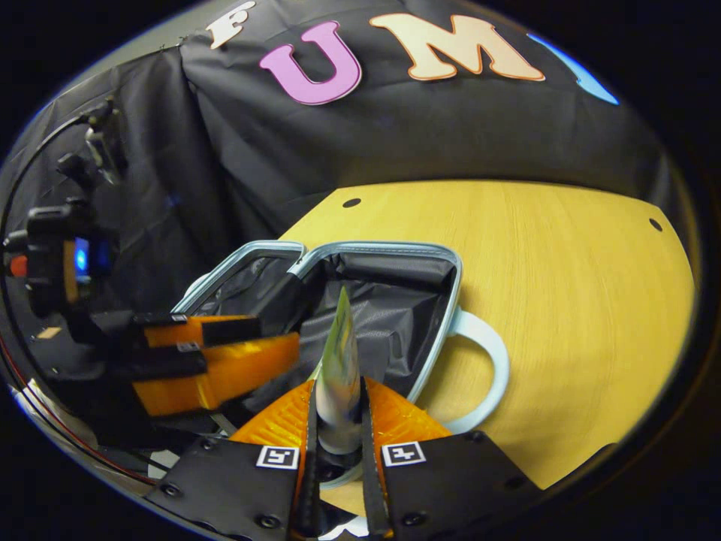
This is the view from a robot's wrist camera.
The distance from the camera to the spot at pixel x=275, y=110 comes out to 22.3 in.
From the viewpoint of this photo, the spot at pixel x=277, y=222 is 38.1 in away.
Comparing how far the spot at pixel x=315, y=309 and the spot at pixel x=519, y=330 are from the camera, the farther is the spot at pixel x=315, y=309.
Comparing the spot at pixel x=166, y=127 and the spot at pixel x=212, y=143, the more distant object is the spot at pixel x=212, y=143.
